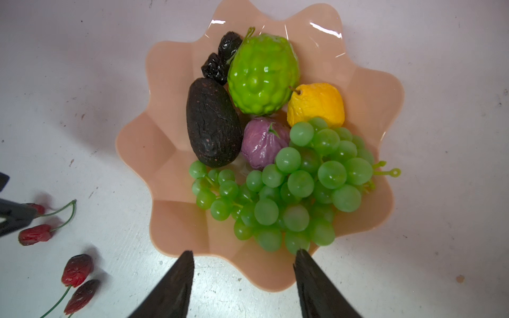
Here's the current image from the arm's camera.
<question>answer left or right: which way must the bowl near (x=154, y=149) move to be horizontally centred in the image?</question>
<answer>right</answer>
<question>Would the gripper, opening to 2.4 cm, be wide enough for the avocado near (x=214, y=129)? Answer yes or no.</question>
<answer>no</answer>
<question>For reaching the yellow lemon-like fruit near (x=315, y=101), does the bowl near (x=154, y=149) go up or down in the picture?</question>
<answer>up</answer>
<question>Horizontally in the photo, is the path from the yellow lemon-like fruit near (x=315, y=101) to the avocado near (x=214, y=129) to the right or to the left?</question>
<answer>left</answer>
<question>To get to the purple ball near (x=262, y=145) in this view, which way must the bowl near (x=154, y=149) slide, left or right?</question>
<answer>right</answer>
